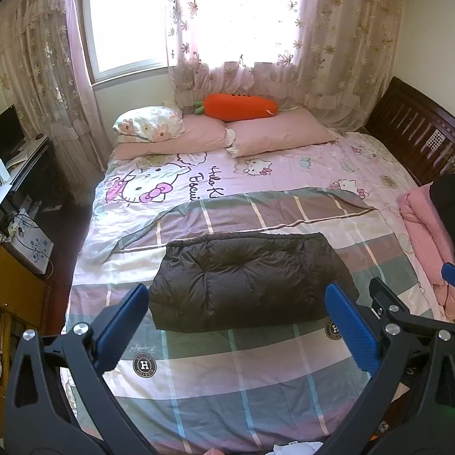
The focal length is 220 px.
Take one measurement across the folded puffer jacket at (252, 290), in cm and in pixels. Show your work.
Actual size ≈ 28.8 cm
Endpoints: (248, 231), (256, 327)
Size in pixels = sqrt((256 - 248)^2 + (327 - 231)^2) = 96 px
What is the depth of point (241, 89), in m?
1.246
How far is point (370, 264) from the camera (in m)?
0.742
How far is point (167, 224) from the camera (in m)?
0.844
